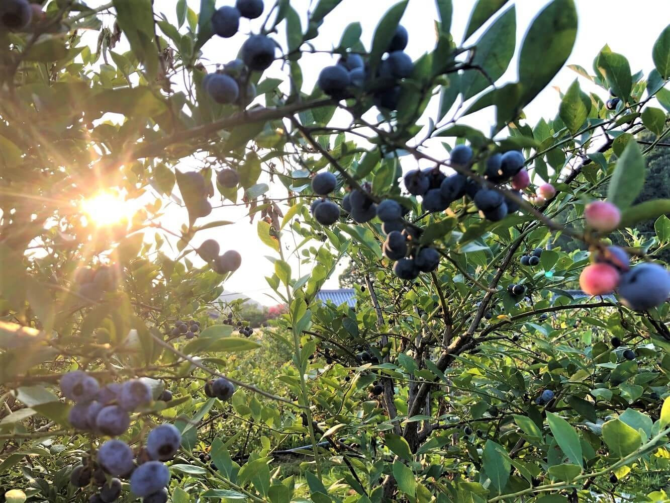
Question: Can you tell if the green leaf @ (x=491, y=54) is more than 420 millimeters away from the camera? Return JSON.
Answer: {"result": false}

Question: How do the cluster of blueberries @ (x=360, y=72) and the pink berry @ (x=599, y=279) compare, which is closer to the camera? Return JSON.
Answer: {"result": "pink berry"}

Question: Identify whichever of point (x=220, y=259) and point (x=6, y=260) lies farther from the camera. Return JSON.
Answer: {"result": "point (x=220, y=259)"}

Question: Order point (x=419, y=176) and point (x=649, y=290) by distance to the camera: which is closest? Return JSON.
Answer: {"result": "point (x=649, y=290)"}

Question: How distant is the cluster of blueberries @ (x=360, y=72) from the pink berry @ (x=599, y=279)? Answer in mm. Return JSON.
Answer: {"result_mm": 120}

